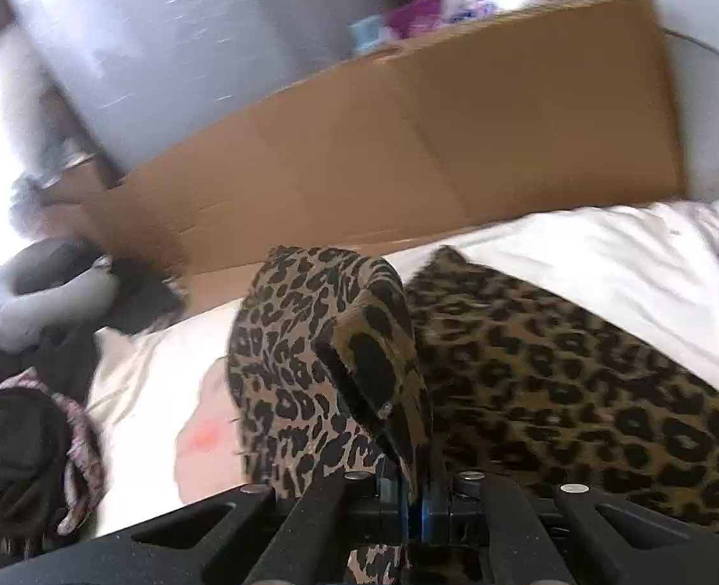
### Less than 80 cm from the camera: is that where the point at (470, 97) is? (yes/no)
yes

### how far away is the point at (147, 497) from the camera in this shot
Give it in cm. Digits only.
42.9

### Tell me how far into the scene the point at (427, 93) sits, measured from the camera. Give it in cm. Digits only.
39.9

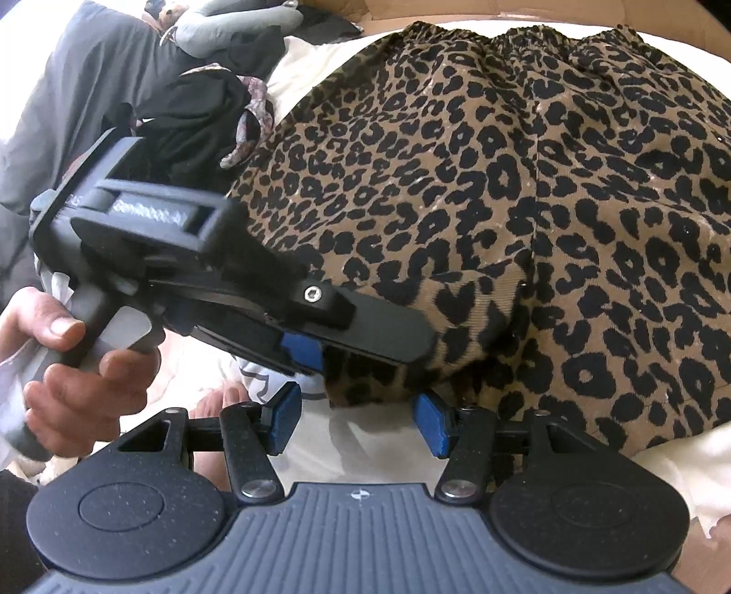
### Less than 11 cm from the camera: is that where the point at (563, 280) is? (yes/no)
no

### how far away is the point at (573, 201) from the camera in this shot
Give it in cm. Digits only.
16.1

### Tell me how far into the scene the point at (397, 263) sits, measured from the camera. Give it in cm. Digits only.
19.4

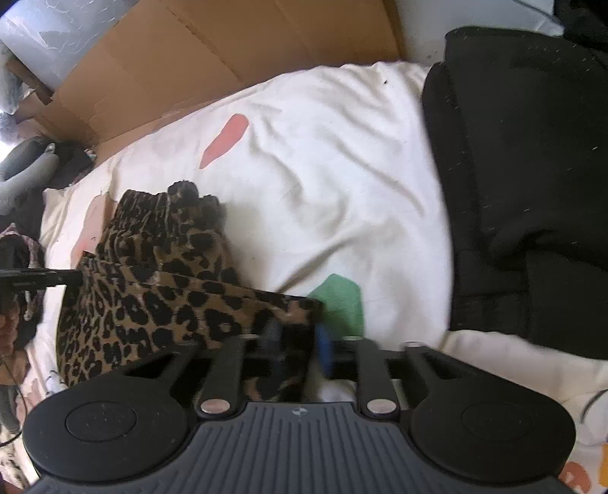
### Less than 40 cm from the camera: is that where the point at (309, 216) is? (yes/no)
yes

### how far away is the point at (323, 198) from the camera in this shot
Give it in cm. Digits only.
20.4

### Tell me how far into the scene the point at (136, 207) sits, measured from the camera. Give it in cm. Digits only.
23.8

